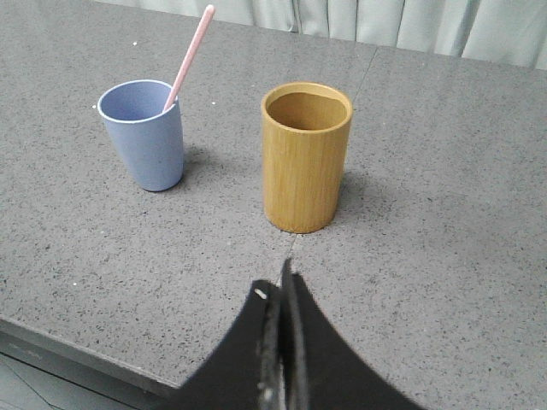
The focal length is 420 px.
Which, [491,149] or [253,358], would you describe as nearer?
[253,358]

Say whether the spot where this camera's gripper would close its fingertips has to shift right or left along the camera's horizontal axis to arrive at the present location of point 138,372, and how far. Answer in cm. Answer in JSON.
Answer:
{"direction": "left", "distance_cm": 10.8}

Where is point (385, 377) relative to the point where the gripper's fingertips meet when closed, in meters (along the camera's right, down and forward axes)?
(0.087, 0.111, 0.216)

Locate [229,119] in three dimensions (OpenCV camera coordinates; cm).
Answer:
(-5.8, -10.6, 58.6)

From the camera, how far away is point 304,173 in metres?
0.377

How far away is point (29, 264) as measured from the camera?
0.412 metres

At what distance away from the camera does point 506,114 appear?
0.591 metres

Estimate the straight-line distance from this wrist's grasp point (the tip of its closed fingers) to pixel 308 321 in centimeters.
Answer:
3.0

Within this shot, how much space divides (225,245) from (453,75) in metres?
0.474

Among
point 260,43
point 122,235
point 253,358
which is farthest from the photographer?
point 260,43

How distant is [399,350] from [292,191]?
0.163m

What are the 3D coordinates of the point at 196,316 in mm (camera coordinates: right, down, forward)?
(-66, 107, 371)

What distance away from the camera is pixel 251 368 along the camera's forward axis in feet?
0.237

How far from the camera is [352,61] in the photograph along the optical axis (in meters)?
0.699

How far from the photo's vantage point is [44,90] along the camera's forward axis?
2.098 feet

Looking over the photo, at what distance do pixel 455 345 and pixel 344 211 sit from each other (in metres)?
0.169

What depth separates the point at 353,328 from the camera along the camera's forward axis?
362 mm

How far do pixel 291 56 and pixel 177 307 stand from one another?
1.606 feet

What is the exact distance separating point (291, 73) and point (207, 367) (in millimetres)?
641

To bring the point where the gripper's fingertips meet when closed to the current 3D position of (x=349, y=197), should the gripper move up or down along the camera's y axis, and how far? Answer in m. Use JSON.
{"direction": "up", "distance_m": 0.029}

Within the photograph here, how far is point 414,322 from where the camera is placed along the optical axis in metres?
0.366

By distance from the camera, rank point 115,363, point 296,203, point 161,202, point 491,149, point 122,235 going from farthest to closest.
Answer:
1. point 491,149
2. point 161,202
3. point 122,235
4. point 296,203
5. point 115,363

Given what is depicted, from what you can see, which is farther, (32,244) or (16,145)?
(16,145)

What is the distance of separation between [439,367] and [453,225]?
0.161 m

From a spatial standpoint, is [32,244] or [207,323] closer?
[207,323]

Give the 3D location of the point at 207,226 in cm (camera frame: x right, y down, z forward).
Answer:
(-6.7, 3.4, 44.5)

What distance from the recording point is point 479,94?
2.058ft
